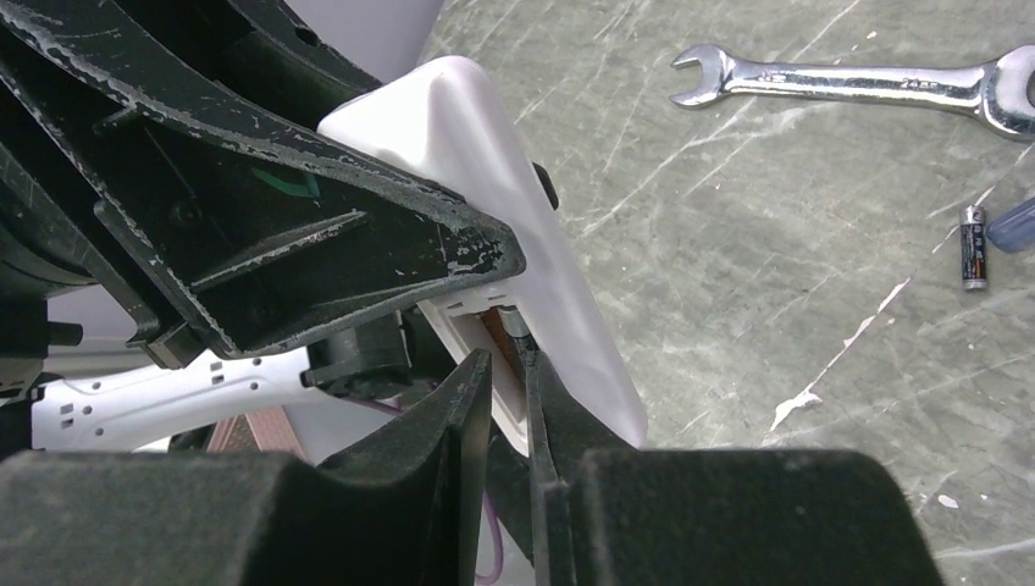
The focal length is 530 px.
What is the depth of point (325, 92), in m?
0.14
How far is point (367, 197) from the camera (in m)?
0.12
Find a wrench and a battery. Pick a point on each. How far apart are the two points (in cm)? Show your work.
Wrench: pixel (979, 92), depth ~ 27.0 cm
Battery: pixel (972, 214), depth ~ 26.7 cm
Difference across the image ~ 6.4 cm
Depth difference = 27.0 - 26.7 = 0.3 cm
Distance = sqrt(difference across the image**2 + depth difference**2) = sqrt(6.4**2 + 0.3**2) = 6.4 cm
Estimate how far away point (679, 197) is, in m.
0.38
